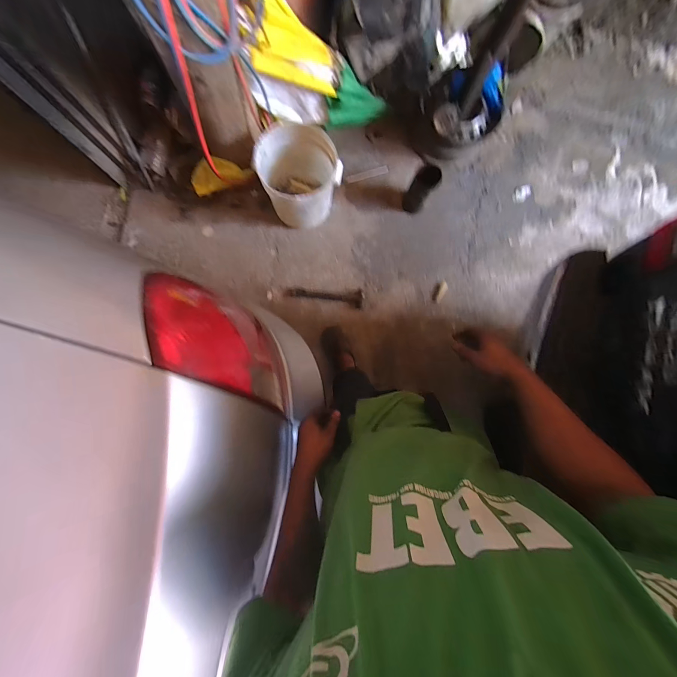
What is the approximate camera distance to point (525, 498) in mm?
300

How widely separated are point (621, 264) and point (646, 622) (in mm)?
778

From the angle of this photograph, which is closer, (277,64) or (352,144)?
(277,64)

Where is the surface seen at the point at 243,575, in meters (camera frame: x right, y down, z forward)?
(-0.136, 0.337, 0.420)

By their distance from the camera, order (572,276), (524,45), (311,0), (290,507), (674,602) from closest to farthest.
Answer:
1. (674,602)
2. (290,507)
3. (572,276)
4. (311,0)
5. (524,45)

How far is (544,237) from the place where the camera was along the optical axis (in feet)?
4.98

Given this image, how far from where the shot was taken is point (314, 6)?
1.10 m

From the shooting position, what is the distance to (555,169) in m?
1.53

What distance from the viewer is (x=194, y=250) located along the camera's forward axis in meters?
1.41

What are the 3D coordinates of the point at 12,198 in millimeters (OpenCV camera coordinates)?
(-1447, -623, 1307)

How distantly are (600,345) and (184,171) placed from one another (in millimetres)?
1640

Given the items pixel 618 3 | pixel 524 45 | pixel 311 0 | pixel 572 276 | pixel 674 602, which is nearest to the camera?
pixel 674 602

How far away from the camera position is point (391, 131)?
144.3cm

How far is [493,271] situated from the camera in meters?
1.47

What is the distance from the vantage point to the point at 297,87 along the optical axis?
123.3 centimetres

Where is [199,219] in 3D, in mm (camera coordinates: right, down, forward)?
(-675, -575, 1428)

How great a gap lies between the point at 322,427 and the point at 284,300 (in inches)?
38.69

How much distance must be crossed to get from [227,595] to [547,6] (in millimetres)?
2175

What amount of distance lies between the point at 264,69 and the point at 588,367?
147.9 centimetres

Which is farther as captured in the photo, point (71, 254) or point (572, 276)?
point (572, 276)

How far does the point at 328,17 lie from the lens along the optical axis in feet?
3.63

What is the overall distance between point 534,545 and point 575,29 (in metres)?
2.63
